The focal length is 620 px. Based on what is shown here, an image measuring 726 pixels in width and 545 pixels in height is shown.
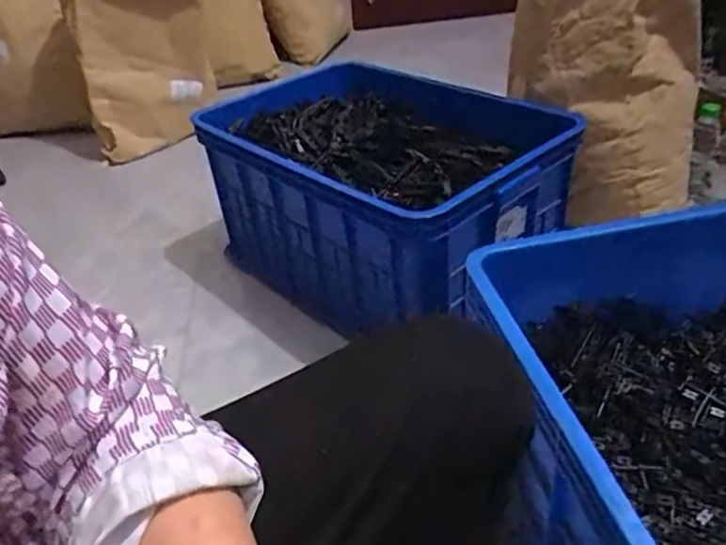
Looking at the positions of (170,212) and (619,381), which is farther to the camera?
(170,212)

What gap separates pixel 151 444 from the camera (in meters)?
0.297

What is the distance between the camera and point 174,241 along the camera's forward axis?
52.00 inches

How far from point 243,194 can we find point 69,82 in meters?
0.915

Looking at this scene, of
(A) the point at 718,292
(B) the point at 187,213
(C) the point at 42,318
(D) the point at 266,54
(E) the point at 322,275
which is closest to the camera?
(C) the point at 42,318

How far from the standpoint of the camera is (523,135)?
108.6 cm

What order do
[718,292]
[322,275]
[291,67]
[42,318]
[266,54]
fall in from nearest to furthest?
[42,318]
[718,292]
[322,275]
[266,54]
[291,67]

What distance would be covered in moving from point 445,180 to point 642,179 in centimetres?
34.8

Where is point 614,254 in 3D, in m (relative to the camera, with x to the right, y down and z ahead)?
(0.295, -0.022, 0.721)

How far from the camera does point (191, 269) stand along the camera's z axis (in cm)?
124.1

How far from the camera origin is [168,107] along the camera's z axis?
1634 millimetres

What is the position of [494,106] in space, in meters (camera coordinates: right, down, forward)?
(0.229, -0.290, 1.075)

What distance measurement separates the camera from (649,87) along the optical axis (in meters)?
1.110

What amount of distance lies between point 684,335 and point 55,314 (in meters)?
0.700

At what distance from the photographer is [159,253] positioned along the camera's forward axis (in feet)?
4.241

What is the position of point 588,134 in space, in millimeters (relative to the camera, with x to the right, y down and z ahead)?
(388, -237, 1060)

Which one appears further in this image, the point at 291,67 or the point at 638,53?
the point at 291,67

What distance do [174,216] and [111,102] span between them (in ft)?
1.508

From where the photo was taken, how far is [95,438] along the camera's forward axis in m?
0.295

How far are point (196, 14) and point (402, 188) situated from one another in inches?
32.90

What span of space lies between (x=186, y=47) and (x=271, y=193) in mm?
786

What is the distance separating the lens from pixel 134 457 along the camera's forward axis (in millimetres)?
291

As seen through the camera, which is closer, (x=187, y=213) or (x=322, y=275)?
(x=322, y=275)
